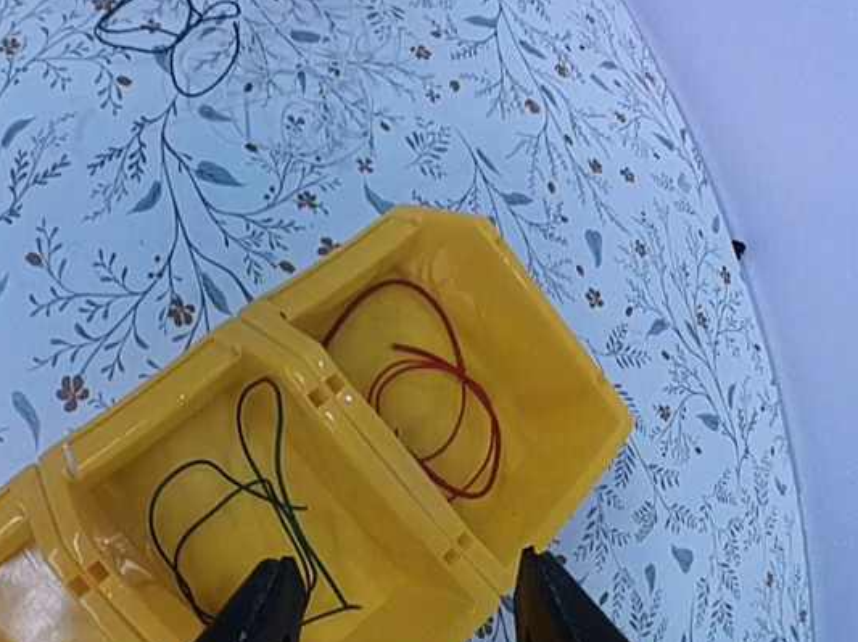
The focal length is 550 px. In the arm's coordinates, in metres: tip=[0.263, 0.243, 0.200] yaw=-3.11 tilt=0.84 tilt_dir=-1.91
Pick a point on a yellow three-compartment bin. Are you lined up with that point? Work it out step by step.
Yellow three-compartment bin: pixel (50, 592)
Spot straight below the gripper: (265, 516)
Error right in the image ≈ -0.112 m
Error up in the image ≈ -0.047 m
Image right, in the arm's axes = (cos(yaw), sin(yaw)) = (cos(-3.11), sin(-3.11)) = (-1.000, -0.032)
Image up, in the arm's axes = (-sin(yaw), cos(yaw)) = (0.032, -1.000)
Move = error right × image right + error up × image up = -0.112 × (-1.000, -0.032) + (-0.047) × (0.032, -1.000) = (0.110, 0.051) m
New position = tip + move = (0.263, 0.243) + (0.110, 0.051) = (0.373, 0.294) m
Length of the move = √(0.110² + 0.051²) = 0.121 m
Lined up (within 0.02 m)? 0.121 ≥ 0.02, so no
